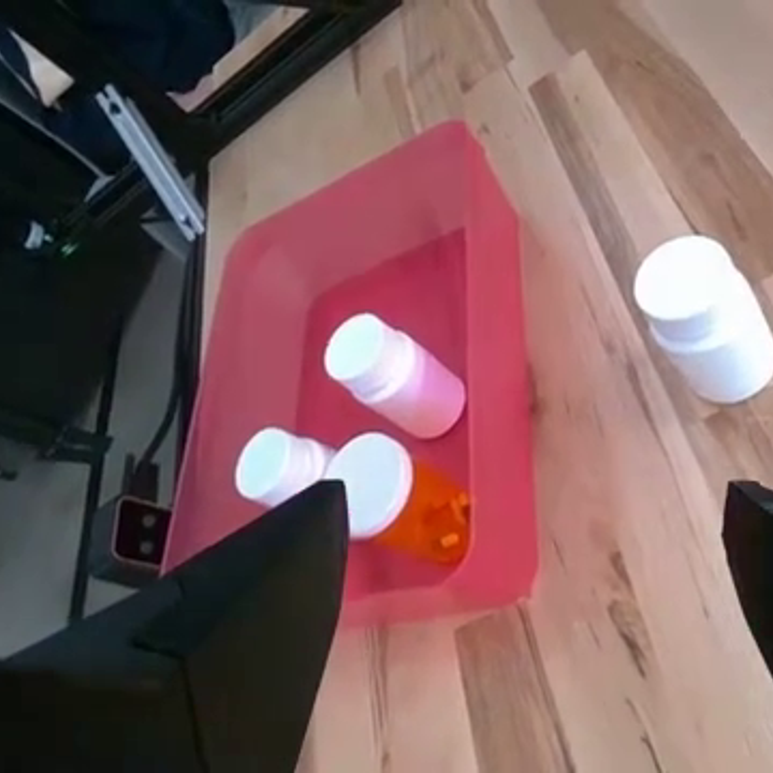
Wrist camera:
If this photo were printed on thin paper and viewed from the back against a light, which side would the white bottle at (694, 293) be on, left or right? Format: JSON
Answer: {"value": "left"}
Nudging the white bottle at (694, 293) so it sits further from the image's vertical centre line means moving it which way, right or left? Format: JSON
Answer: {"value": "right"}
